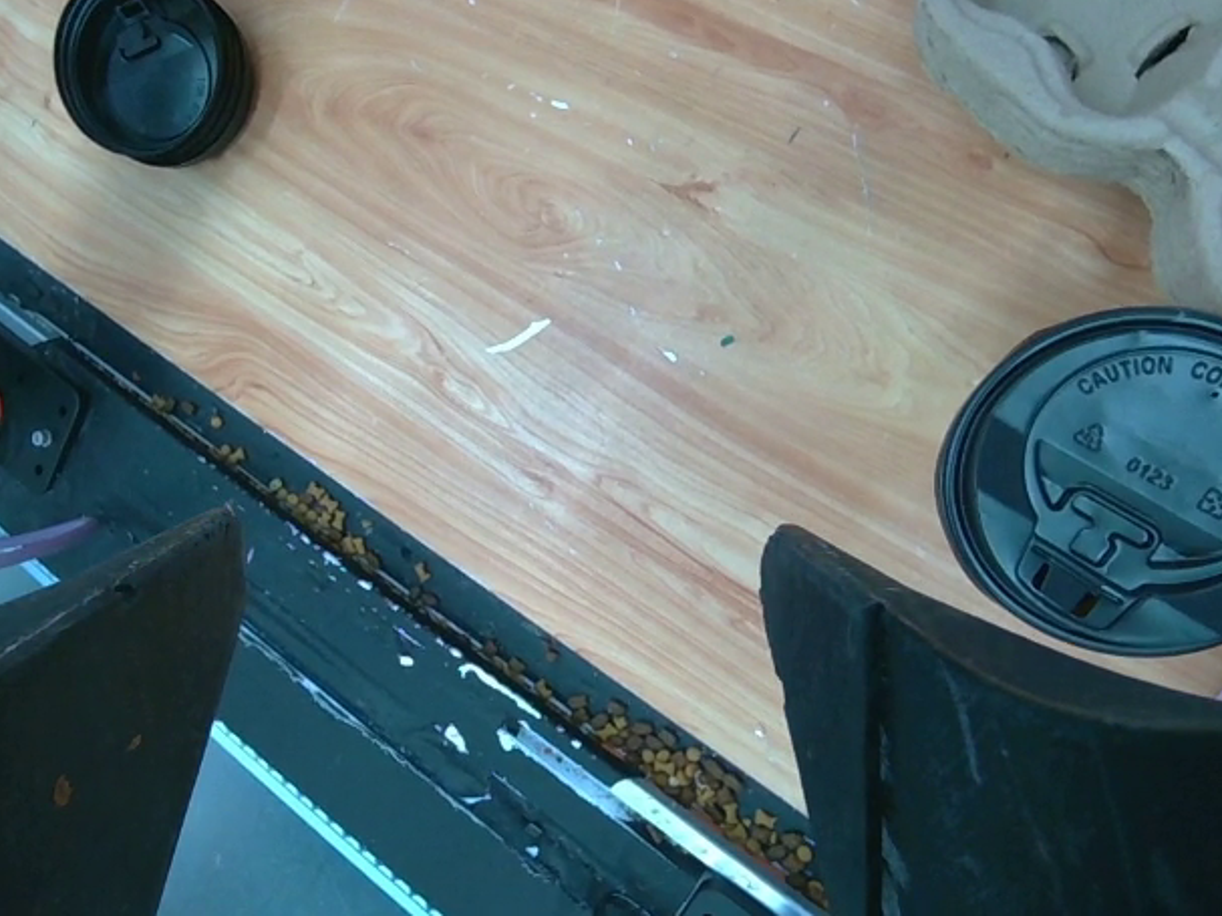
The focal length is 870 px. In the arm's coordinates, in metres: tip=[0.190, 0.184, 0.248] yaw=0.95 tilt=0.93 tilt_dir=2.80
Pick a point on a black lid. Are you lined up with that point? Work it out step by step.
Black lid: pixel (1144, 472)
Spot straight below the gripper: (719, 473)
Error right in the image ~ 0.124 m
Error up in the image ~ 0.007 m
Image right, in the arm's axes = (cos(yaw), sin(yaw)) = (cos(0.95), sin(0.95)) = (0.582, 0.813)
Image up, in the arm's axes = (-sin(yaw), cos(yaw)) = (-0.813, 0.582)
Move = error right * image right + error up * image up = 0.124 * (0.582, 0.813) + 0.007 * (-0.813, 0.582) = (0.066, 0.105) m
New position = tip + move = (0.190, 0.184) + (0.066, 0.105) = (0.256, 0.289) m
Distance to move = sqrt(0.066**2 + 0.105**2) = 0.124 m
Lined up (within 0.02 m)? 0.124 >= 0.02, so no
